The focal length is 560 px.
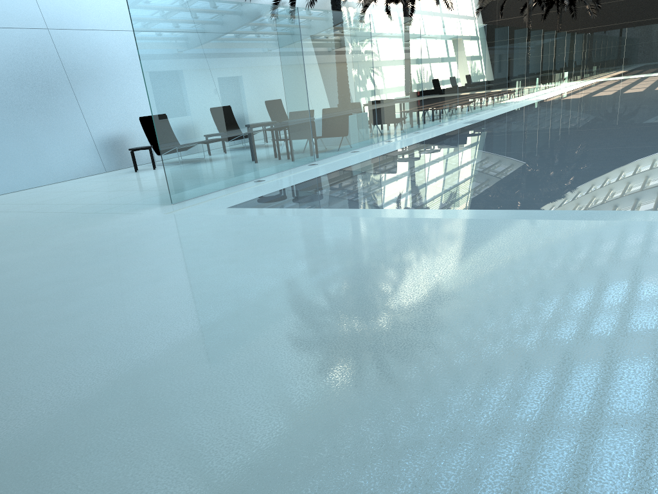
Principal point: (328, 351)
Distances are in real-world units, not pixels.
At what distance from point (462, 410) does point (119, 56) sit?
15.6 meters

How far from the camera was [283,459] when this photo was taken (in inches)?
85.4

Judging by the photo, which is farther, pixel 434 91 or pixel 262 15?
pixel 434 91

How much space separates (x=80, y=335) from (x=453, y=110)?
1620cm

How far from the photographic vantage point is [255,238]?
18.5 feet

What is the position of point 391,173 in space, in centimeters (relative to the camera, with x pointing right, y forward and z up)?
(99, 887, 281)

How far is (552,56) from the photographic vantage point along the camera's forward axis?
27.3 m

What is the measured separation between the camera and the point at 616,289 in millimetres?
3371

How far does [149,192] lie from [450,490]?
30.0ft

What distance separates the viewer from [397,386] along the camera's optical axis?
2.59 m

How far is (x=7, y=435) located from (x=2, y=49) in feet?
42.4

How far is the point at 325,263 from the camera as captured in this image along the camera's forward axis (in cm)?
455

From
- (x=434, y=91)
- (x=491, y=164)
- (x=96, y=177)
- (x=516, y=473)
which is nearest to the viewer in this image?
(x=516, y=473)

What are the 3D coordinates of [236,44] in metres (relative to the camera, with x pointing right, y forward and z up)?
(-1.46, 8.81, 4.83)

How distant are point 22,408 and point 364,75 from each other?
459 inches

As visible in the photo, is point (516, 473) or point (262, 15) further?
point (262, 15)

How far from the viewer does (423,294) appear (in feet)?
12.0

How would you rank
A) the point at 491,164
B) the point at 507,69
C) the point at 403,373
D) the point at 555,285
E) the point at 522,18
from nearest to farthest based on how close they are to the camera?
the point at 403,373
the point at 555,285
the point at 491,164
the point at 507,69
the point at 522,18

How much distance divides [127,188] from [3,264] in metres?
5.25

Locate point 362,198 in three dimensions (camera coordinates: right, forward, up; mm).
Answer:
(435, 7227, 1971)

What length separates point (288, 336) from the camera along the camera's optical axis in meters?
3.26

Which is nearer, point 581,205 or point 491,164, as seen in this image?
point 581,205

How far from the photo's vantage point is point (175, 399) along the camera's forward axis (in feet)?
8.88
